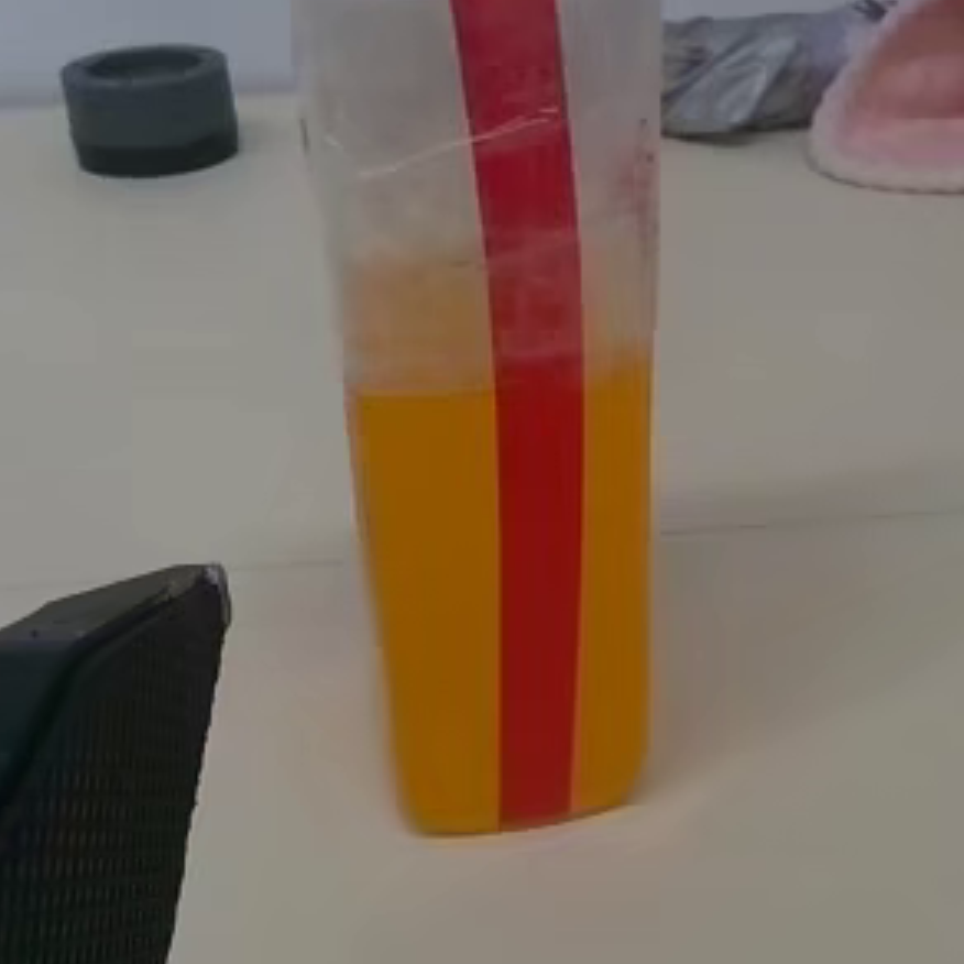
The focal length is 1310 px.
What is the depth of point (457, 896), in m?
0.202
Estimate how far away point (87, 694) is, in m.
0.074
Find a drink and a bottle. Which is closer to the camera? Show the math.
Drink: at (496, 592), depth ≈ 18.6 cm
Bottle: at (480, 292), depth ≈ 16.4 cm
Depths: 16.4 < 18.6
Closer: bottle
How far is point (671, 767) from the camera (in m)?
0.225
